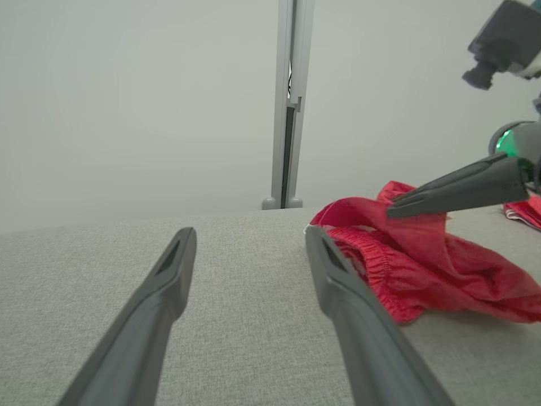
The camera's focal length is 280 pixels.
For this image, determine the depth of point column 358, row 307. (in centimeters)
7.0 cm
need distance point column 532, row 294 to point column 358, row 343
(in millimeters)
258 mm
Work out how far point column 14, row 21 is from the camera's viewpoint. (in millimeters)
512 mm
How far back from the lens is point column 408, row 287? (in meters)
0.237 m
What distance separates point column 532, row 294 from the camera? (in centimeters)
22.6 cm
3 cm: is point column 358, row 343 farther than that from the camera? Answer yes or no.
yes
